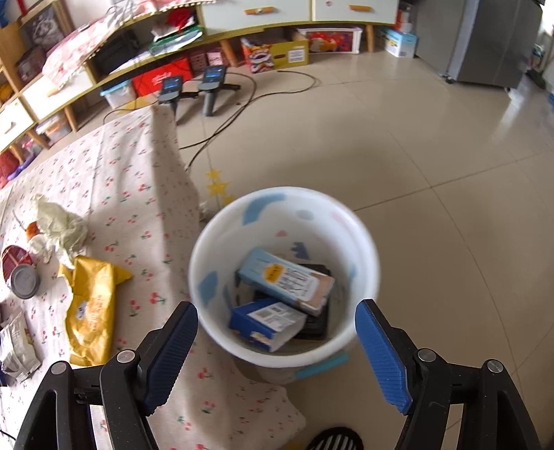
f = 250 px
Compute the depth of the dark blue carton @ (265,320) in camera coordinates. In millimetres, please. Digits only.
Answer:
251
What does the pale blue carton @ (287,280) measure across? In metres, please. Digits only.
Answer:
0.051
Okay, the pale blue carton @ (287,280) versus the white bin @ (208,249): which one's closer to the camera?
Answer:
white bin
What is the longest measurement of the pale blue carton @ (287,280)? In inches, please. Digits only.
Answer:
4.9
